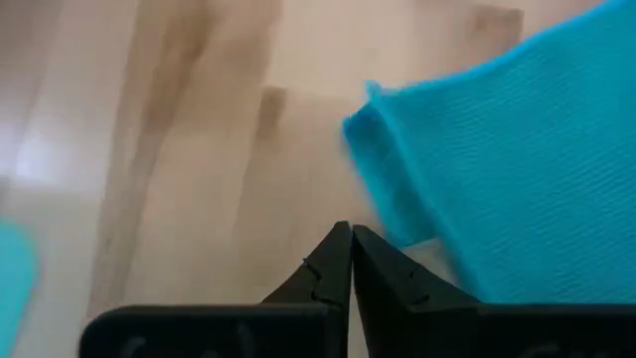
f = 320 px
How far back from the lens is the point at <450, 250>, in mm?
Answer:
It's 101 millimetres away.
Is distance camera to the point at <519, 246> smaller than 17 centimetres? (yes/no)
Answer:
Yes.
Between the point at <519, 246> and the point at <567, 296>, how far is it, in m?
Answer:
Best guess: 0.020 metres.
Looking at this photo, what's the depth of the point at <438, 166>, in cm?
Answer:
Maybe 10.5 centimetres.
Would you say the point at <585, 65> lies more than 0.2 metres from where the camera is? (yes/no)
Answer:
No.
